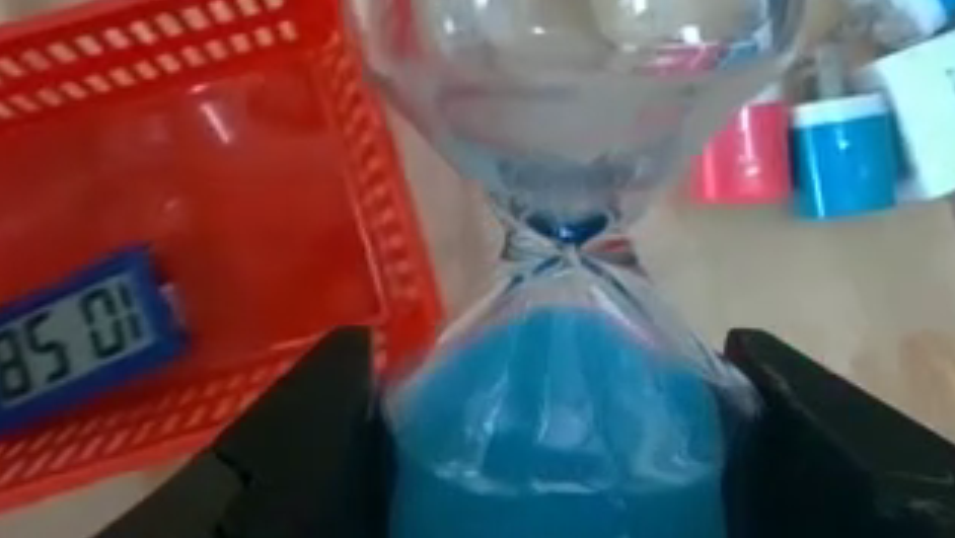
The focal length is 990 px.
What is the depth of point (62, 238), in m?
0.290
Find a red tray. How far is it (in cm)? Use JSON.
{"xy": [156, 117], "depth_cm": 29.3}
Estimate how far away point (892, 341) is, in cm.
31.0
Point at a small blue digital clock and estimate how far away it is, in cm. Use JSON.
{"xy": [68, 341], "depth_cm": 27.6}
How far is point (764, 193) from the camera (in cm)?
27.9
